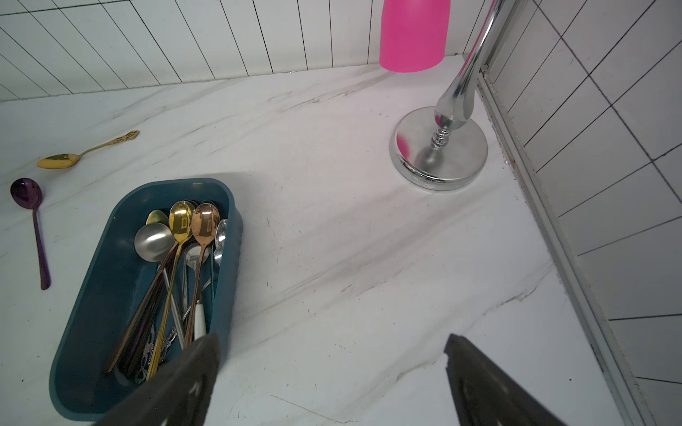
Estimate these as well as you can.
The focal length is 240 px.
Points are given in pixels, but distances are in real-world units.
<question>How far is the spot at (129, 159) away from the spot at (491, 302)?</question>
<answer>roughly 24.4 in</answer>
<question>Estimate depth: the spot at (420, 319).</question>
<answer>roughly 11.6 in</answer>
<question>Kindly provide the distance between the spot at (420, 319) and the spot at (566, 262).</question>
<answer>roughly 9.0 in</answer>
<question>Please estimate how far the spot at (337, 175) lies from the spot at (554, 188).</question>
<answer>roughly 13.7 in</answer>
<question>Tell me the distance between the camera and the spot at (129, 159).</question>
<answer>roughly 17.2 in</answer>
<question>Less than 6.7 in between the lens and the spot at (491, 302)?</question>
<answer>nope</answer>
